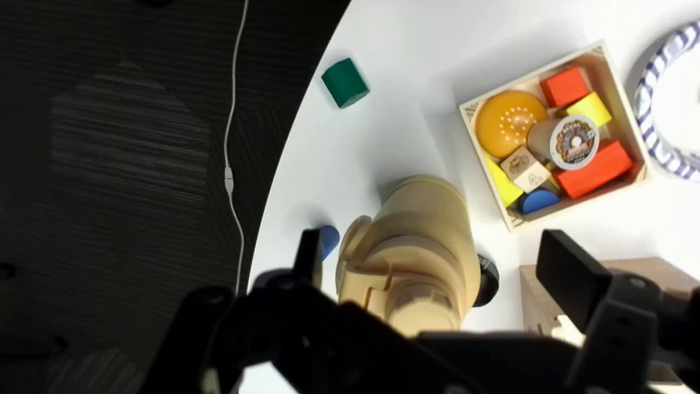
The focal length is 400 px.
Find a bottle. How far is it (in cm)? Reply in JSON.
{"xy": [421, 224], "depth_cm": 25.7}
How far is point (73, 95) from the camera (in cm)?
156.2
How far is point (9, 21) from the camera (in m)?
1.55
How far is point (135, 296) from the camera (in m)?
1.69
